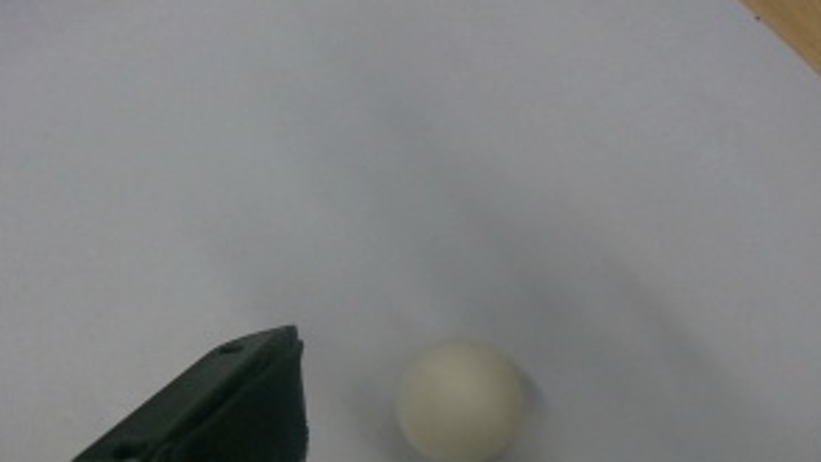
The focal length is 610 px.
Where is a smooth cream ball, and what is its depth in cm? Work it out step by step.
Pixel: (460, 396)
Edge pixels: (399, 402), (521, 402)
Size in the image = 521 - 399 = 122 px
Actual size ~ 3.8 cm
Depth = focal length * actual size / size in the image = 610 * 3.8 / 122 = 19.0 cm
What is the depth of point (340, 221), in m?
0.227
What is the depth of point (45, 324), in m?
0.198
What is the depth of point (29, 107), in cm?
22.0
